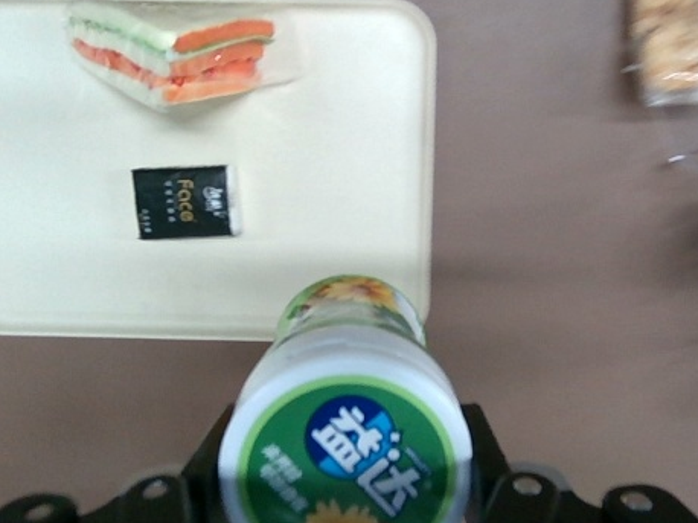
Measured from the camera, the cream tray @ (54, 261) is 0.50 metres away.
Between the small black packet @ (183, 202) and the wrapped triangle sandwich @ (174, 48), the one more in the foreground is the wrapped triangle sandwich.
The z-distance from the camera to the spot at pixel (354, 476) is 0.13 metres.
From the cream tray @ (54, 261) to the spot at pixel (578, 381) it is 0.44 metres.
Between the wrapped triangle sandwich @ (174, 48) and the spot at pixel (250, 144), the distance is 0.12 metres.
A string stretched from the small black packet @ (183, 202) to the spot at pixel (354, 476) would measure 0.35 metres.
